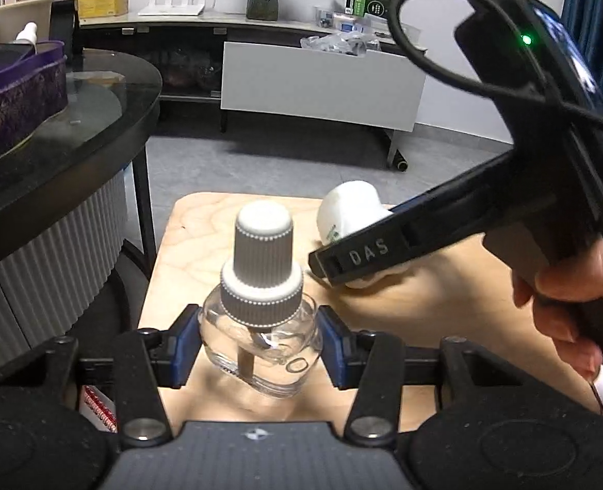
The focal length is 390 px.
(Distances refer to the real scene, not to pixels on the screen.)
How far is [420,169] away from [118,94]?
1.21 meters

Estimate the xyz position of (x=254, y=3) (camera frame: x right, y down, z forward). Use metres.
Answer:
(-0.139, -0.795, 1.083)

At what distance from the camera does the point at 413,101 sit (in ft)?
3.56

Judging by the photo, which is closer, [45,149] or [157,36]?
[45,149]

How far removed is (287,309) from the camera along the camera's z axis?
11.8 cm

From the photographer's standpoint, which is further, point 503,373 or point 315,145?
point 315,145

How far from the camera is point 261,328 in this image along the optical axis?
0.12m

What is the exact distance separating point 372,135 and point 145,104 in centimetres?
132.0

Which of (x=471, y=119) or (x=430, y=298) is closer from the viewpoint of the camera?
(x=430, y=298)

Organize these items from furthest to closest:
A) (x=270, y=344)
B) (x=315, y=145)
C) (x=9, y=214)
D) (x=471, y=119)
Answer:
1. (x=471, y=119)
2. (x=315, y=145)
3. (x=9, y=214)
4. (x=270, y=344)

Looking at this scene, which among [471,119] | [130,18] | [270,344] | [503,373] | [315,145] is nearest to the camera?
[503,373]

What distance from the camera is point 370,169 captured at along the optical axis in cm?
129.9

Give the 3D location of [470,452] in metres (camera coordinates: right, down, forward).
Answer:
(0.029, 0.034, 0.053)

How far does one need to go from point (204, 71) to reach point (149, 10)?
0.35 meters

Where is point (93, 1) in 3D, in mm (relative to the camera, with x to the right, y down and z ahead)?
(-713, -861, 1008)

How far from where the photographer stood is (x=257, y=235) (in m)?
0.10

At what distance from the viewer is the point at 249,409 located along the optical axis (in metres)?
0.17

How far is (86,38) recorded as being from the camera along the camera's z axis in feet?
3.25

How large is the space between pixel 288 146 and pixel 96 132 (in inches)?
43.78

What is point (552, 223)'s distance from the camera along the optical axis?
0.397ft

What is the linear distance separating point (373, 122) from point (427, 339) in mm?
1006

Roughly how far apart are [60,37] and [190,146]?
836 millimetres

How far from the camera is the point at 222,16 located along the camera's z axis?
111.1 cm
